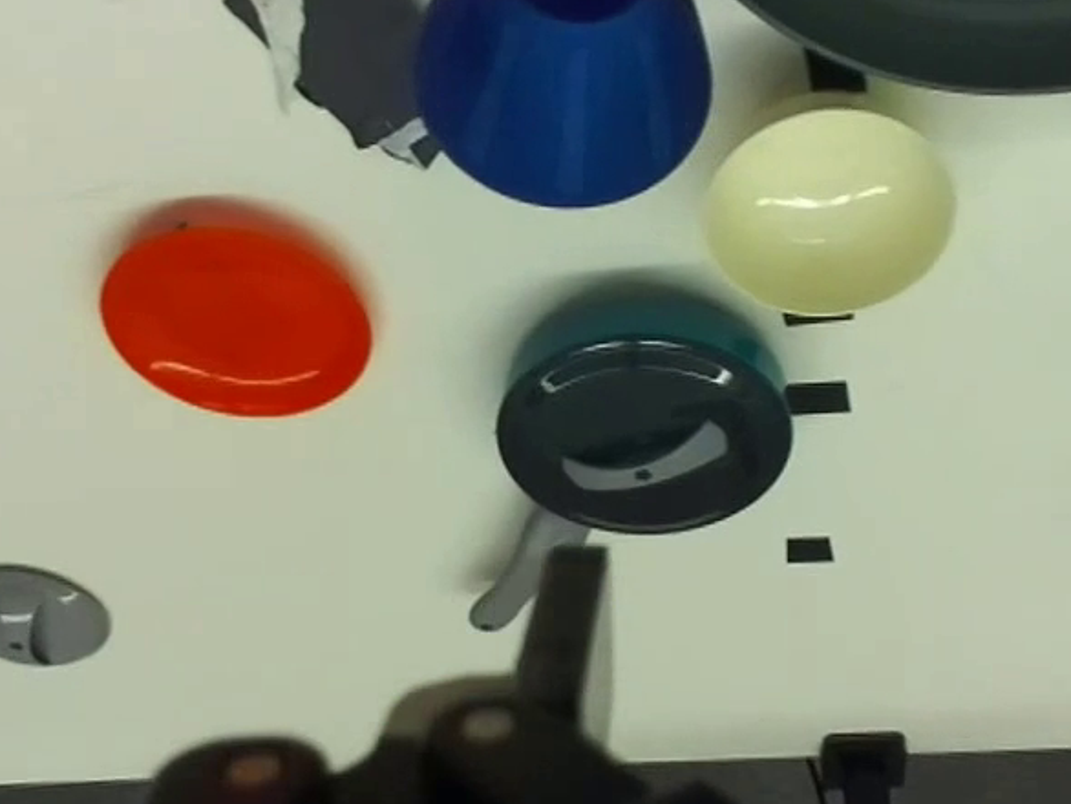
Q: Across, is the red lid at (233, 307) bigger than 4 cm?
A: yes
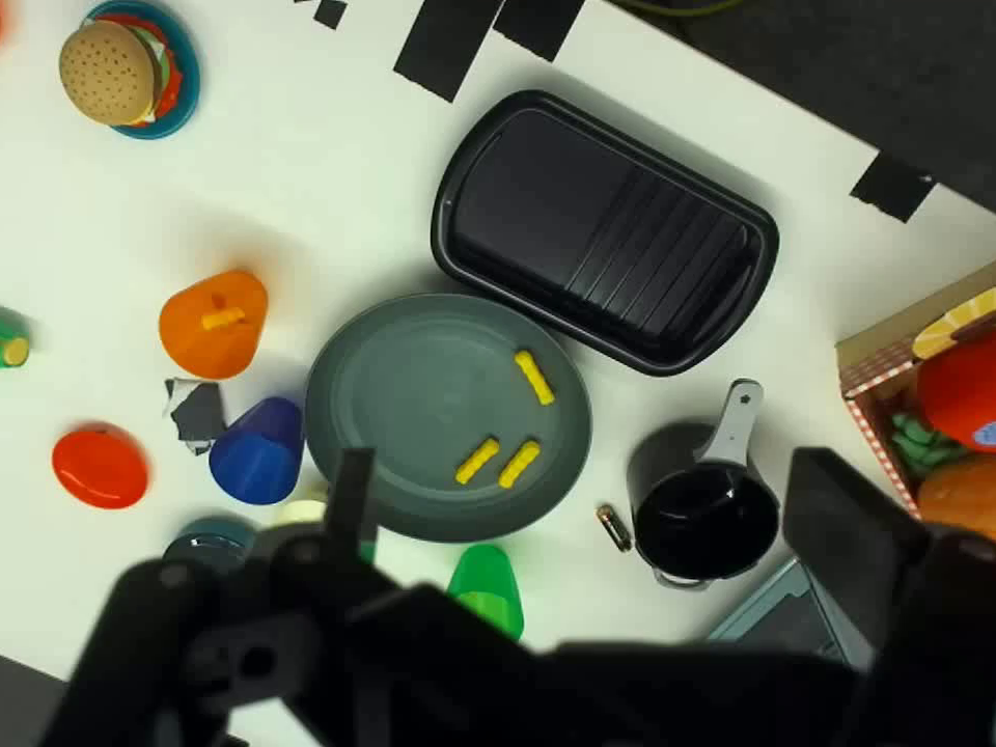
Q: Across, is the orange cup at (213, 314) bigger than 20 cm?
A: no
